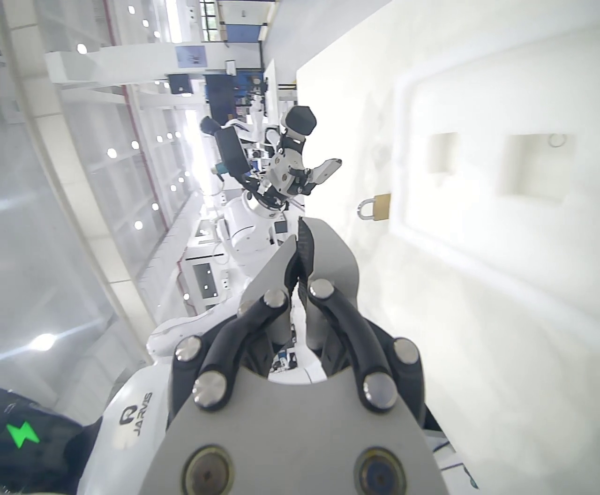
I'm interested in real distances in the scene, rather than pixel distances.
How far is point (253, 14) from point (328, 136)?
17.058 ft

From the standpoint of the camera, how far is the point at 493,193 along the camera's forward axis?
201mm

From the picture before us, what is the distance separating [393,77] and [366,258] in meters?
0.352

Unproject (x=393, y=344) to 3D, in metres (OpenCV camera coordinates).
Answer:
(0.032, 0.037, 0.075)

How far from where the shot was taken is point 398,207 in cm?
31.1

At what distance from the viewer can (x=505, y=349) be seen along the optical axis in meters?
0.228

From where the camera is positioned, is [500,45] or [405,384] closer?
[405,384]

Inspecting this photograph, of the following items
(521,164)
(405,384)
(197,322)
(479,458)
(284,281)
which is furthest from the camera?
(197,322)

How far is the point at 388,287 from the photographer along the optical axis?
0.448m

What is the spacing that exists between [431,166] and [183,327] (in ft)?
2.196

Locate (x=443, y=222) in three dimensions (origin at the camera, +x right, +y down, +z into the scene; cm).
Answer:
(17.0, -1.7, 26.3)

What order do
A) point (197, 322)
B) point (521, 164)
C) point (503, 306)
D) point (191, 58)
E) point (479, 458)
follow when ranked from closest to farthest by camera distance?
1. point (521, 164)
2. point (503, 306)
3. point (479, 458)
4. point (197, 322)
5. point (191, 58)

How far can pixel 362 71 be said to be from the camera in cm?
39.9

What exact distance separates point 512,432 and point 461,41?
428 millimetres

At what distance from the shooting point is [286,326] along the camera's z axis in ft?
0.278

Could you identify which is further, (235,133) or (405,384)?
(235,133)

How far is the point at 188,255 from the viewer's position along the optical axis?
556.0 centimetres

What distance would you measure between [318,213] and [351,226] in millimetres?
273

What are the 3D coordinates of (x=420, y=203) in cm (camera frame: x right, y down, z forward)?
(15.3, -4.3, 28.3)

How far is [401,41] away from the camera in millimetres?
292

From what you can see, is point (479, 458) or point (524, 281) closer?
point (524, 281)

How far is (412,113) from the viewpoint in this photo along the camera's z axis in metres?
0.258
